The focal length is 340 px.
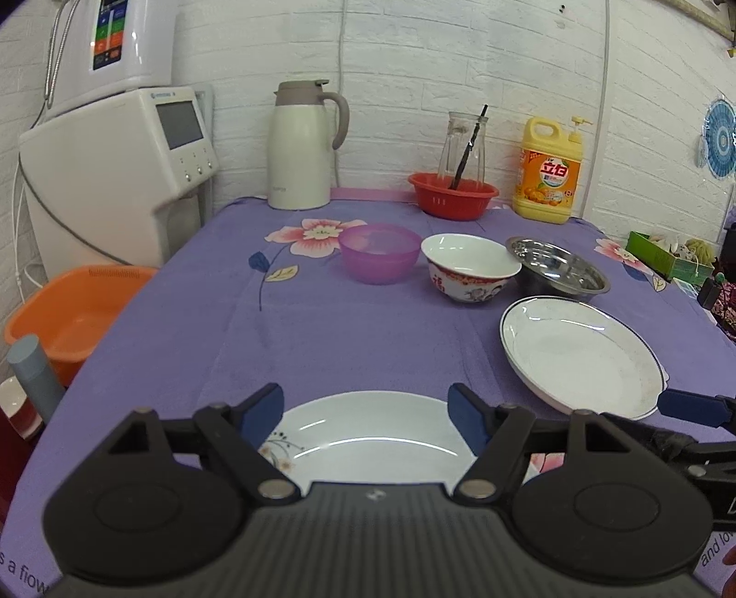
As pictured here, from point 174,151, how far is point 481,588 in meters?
0.675

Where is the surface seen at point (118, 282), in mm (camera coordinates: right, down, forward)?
(-525, -47, 544)

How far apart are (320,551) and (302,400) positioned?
0.208m

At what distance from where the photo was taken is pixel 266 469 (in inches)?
2.58

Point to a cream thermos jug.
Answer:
(301, 147)

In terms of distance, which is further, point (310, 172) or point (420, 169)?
point (420, 169)

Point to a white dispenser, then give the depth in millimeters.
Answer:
(120, 169), 451 millimeters

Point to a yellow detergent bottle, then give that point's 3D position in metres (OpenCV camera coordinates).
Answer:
(547, 175), at (0.368, -0.286, 0.650)

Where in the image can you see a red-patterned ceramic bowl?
(468, 267)

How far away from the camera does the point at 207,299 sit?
34.5 cm

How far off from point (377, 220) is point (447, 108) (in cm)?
34.1

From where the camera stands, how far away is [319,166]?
2.019 ft

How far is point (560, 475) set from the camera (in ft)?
0.190

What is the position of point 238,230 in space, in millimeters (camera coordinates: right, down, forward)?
(-234, -125, 526)

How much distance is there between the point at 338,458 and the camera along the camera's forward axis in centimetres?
19.5

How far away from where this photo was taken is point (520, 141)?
716 mm

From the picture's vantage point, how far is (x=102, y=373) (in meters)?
0.232

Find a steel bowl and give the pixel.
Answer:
[558,272]

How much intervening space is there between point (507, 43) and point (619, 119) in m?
0.384

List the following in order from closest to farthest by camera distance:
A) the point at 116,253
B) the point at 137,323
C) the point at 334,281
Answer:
the point at 137,323, the point at 334,281, the point at 116,253

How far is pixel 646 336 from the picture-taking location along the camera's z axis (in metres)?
0.338

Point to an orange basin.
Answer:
(69, 313)

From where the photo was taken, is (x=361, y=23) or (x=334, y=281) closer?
(x=334, y=281)
